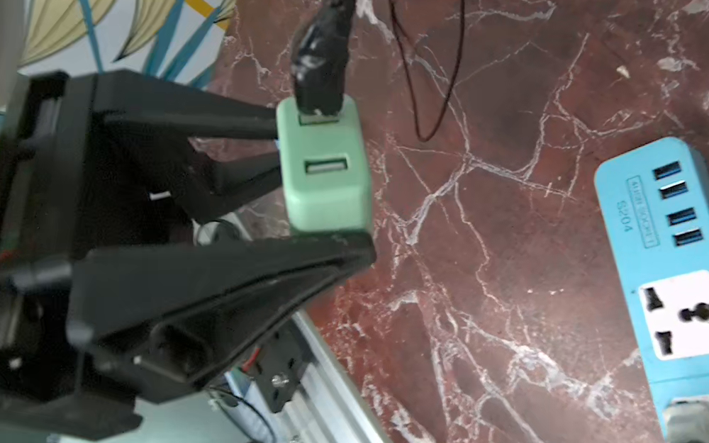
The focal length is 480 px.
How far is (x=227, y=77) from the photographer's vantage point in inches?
23.93

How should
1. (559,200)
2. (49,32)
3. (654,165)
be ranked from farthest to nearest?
1. (49,32)
2. (559,200)
3. (654,165)

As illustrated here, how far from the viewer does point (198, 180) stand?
0.205m

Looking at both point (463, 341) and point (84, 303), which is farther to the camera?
point (463, 341)

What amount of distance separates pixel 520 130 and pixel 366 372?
0.221 m

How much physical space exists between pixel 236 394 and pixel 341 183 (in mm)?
441

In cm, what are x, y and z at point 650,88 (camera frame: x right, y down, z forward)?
(16.5, -6.9, 23.4)

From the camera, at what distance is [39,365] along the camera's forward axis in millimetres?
154

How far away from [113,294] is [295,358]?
327mm

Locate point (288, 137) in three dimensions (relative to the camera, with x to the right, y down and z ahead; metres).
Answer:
(-0.019, -0.025, 0.156)

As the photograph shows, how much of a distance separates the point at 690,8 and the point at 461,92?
158mm

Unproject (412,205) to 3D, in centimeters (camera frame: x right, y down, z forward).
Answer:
(4.8, -1.2, 37.1)

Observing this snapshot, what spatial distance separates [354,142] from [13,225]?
9.3 centimetres

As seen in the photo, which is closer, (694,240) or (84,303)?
(84,303)

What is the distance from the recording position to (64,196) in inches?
6.21

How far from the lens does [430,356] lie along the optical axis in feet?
1.151

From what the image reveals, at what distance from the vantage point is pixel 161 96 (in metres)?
0.177

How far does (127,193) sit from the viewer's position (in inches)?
7.29

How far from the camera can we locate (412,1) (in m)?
0.381

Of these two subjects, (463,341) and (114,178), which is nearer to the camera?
(114,178)

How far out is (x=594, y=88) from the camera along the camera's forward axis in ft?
0.853

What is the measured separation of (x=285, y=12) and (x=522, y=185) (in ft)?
1.113

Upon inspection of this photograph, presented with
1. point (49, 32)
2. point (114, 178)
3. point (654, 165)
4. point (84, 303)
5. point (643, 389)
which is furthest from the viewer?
point (49, 32)
